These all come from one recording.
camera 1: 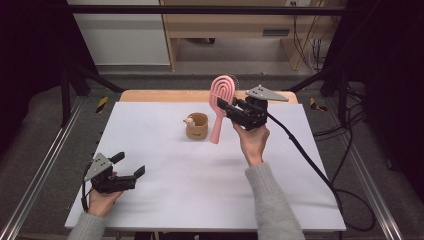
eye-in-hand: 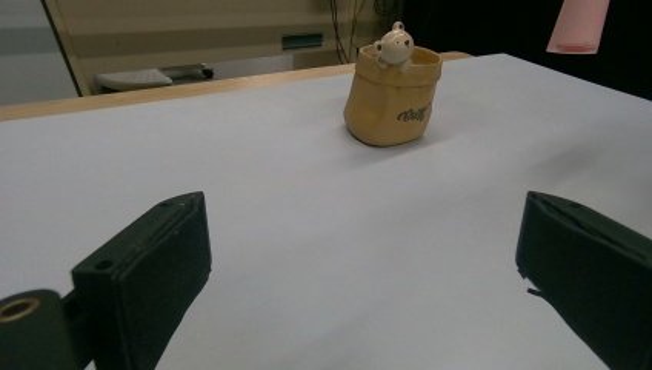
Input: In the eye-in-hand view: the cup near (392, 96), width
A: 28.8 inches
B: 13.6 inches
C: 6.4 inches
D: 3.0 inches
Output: D
